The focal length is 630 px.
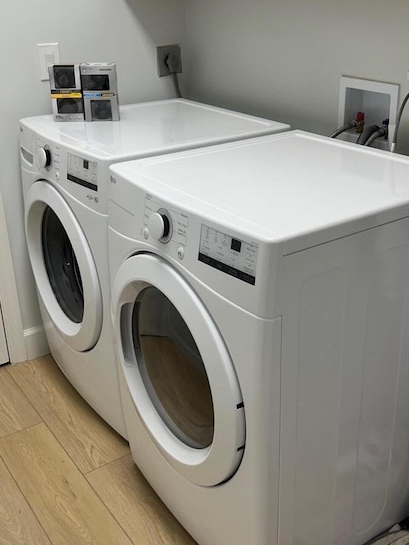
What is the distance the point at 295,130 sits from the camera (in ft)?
5.89

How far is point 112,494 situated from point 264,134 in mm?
1095

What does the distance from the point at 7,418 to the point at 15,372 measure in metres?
0.26

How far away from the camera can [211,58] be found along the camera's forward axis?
2.24 meters

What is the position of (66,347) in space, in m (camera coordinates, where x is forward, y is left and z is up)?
(2.07, 0.45, -0.24)

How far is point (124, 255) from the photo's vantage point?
1457mm

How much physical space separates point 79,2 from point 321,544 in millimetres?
1770

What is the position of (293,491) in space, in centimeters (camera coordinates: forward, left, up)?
(127, -18, -44)

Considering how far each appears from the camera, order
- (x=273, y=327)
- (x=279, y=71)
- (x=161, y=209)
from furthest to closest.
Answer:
(x=279, y=71), (x=161, y=209), (x=273, y=327)

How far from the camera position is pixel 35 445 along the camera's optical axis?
6.44 feet

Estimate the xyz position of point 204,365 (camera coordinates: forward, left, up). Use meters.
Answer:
(1.24, 0.00, -0.18)

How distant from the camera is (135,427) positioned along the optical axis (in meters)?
1.66

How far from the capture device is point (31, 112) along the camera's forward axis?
2093 millimetres

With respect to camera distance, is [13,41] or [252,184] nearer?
[252,184]

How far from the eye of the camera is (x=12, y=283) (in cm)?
224

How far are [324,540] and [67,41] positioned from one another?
1691mm

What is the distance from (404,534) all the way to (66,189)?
126 cm

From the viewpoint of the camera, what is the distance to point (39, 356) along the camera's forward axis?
94.4 inches

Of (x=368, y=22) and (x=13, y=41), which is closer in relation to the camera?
(x=368, y=22)

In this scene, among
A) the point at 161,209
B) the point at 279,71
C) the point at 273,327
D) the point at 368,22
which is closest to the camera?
the point at 273,327

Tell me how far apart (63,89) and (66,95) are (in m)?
0.02

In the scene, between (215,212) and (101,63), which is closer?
(215,212)

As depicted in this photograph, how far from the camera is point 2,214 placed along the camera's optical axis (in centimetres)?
214
